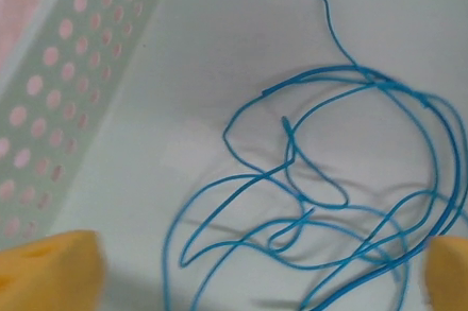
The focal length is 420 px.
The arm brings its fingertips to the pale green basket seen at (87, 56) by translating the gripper 86 mm to the left, 2 mm up and 123 mm forward.
